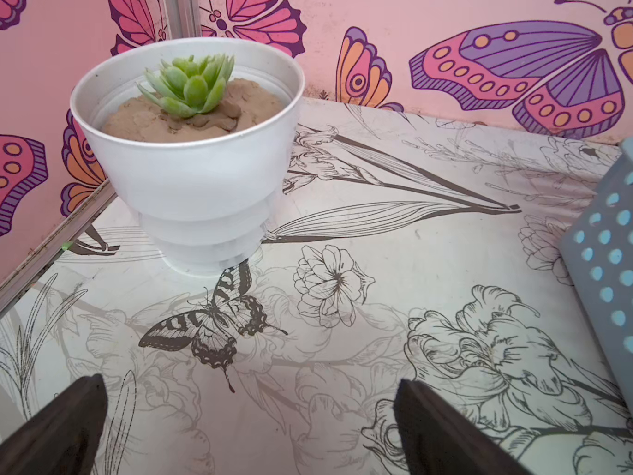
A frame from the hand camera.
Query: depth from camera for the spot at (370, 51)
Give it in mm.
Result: 393 mm
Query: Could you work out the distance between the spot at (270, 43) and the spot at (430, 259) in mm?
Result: 335 mm
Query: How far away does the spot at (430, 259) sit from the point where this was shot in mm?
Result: 256 mm
